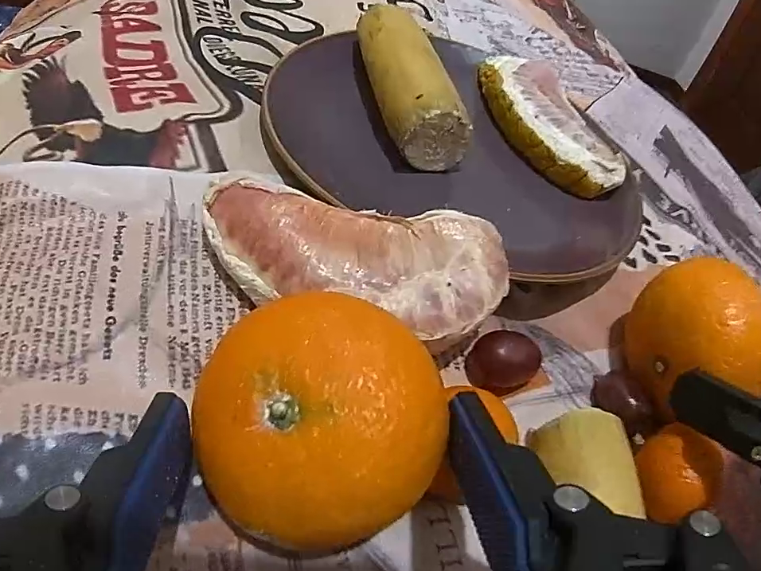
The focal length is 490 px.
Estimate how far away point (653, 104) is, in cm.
33.6
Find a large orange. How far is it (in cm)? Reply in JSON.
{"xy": [318, 419], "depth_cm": 9.5}
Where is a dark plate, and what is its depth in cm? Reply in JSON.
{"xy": [333, 127], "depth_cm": 21.1}
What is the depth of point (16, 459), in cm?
10.8
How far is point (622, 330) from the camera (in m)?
0.177
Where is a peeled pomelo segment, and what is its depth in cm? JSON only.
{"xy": [357, 257], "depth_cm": 14.8}
